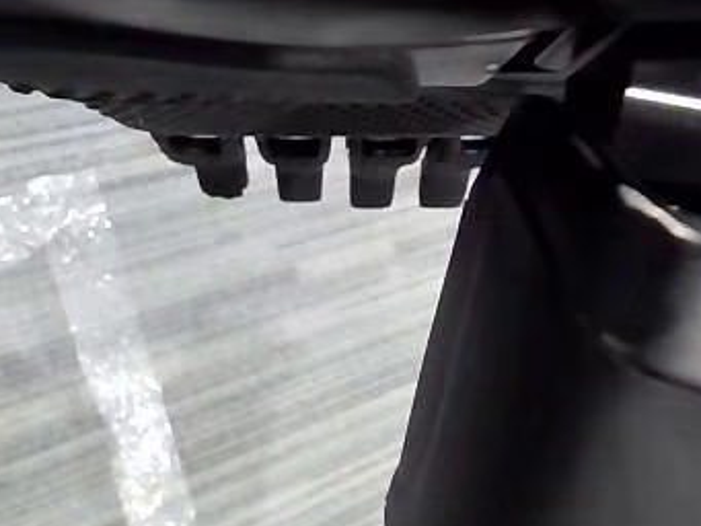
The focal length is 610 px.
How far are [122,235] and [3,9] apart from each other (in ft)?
1.811

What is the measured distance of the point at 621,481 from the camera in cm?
4.8

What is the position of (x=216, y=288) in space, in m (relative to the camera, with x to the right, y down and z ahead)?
(-0.135, 0.026, 0.617)

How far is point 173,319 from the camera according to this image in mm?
600

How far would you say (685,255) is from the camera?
0.045 metres

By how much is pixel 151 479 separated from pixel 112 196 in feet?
0.902

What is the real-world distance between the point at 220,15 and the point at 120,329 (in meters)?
0.566

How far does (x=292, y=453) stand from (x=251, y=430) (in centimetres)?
5.3

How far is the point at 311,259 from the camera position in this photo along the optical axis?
0.660 metres

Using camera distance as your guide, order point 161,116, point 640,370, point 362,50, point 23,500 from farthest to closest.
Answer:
point 23,500
point 161,116
point 362,50
point 640,370

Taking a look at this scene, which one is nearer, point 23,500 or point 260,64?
point 260,64

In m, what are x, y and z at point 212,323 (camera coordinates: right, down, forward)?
(-0.139, 0.061, 0.616)

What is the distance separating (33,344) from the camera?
0.553 metres

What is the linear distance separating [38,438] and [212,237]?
0.242m

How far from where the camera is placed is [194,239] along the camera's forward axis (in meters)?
0.607

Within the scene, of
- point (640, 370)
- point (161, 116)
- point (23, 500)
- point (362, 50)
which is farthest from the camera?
point (23, 500)

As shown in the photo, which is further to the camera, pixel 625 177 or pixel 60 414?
pixel 60 414

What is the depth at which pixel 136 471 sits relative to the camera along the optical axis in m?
0.589

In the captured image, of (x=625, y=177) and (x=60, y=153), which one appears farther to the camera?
(x=60, y=153)

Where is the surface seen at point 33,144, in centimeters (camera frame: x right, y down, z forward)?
(-28.9, -10.7, 55.0)

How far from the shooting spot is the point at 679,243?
45 millimetres

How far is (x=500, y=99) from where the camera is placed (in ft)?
0.267

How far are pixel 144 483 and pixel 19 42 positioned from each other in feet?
1.969
